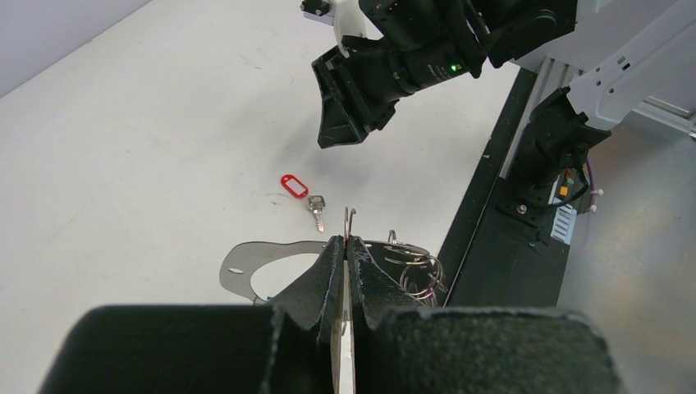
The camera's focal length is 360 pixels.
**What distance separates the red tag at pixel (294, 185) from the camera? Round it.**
52 cm

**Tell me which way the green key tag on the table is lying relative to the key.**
The key tag is red, not green, and it lies just above and to the left of the key.

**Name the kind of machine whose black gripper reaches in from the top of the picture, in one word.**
Robot

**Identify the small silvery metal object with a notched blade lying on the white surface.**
A key

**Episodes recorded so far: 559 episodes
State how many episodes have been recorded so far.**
559 episodes

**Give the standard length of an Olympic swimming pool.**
50 metres

